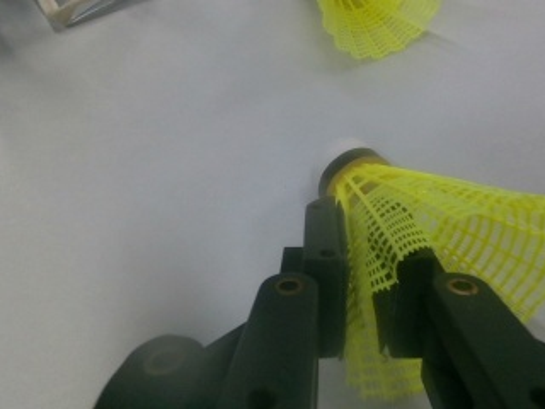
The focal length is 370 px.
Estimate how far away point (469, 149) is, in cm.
15.0
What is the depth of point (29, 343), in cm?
13.2
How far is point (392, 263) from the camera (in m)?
0.08
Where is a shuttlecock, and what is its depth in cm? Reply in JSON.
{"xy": [373, 26], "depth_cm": 19.6}
